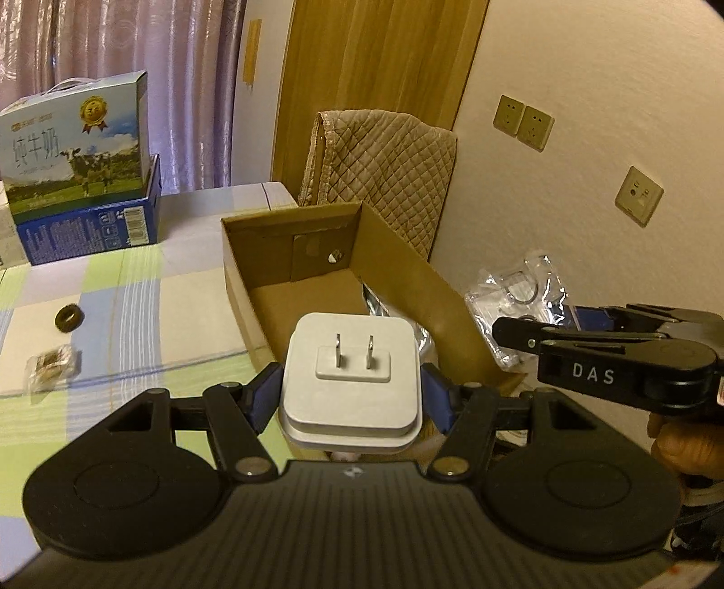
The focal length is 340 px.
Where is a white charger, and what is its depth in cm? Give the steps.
Position in the image: (351, 385)
Edge pixels: (283, 379), (420, 388)
Apparent size = √((420 - 283)² + (388 - 379)²) = 137 px
Physical size ≈ 5.3 cm
Distance from the camera = focal length × physical size / apparent size = 340 × 5.3 / 137 = 13.2 cm
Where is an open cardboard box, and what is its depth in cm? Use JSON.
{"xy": [398, 254], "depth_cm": 44.3}
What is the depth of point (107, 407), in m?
0.304
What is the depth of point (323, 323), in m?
0.148
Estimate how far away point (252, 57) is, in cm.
82.0
